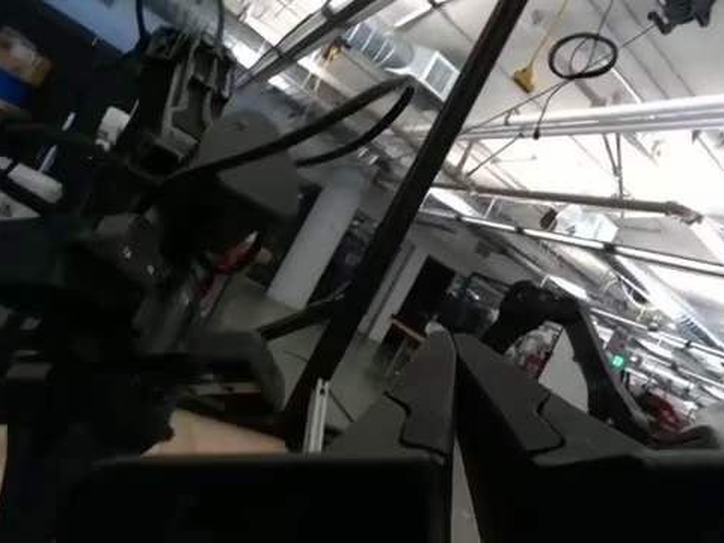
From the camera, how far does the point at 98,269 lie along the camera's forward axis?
0.777 ft

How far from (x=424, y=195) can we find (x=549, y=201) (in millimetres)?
4381

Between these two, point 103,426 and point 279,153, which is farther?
point 279,153

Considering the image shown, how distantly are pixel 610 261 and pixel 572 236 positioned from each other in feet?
1.626

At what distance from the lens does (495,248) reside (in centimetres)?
519.2

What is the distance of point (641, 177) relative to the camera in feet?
13.185

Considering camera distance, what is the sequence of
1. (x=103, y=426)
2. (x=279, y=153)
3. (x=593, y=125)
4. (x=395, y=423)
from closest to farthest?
1. (x=395, y=423)
2. (x=103, y=426)
3. (x=279, y=153)
4. (x=593, y=125)

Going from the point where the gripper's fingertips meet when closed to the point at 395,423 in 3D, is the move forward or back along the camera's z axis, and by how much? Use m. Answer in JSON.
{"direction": "back", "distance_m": 0.042}

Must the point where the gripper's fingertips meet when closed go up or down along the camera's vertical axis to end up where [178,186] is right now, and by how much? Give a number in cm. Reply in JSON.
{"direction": "up", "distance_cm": 6.5}

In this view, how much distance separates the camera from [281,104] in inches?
205.29

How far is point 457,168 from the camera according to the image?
5.323m

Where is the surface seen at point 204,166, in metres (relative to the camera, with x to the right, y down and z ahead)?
(-0.081, -0.054, 0.261)

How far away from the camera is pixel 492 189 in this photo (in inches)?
205.32

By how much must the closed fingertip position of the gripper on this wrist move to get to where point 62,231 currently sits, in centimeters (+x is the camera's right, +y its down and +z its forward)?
(-15.2, -3.8, 12.0)

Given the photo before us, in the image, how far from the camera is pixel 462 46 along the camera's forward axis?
12.801 ft

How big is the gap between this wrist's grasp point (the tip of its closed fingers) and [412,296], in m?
4.933

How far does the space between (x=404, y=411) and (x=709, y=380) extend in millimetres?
5774

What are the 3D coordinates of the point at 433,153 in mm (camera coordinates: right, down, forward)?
(117, -191, 783)

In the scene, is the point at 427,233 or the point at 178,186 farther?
the point at 427,233

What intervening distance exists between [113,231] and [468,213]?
5209 mm

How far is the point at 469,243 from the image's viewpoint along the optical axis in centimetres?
520.4

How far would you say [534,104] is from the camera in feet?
12.286

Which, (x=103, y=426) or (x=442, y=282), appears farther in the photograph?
(x=442, y=282)

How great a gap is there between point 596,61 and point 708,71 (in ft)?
2.736

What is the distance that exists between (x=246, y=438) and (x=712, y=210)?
449.8cm

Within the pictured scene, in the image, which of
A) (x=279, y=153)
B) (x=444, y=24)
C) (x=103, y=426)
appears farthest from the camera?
(x=444, y=24)

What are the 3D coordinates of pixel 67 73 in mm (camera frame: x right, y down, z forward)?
(-2266, -1534, 3994)
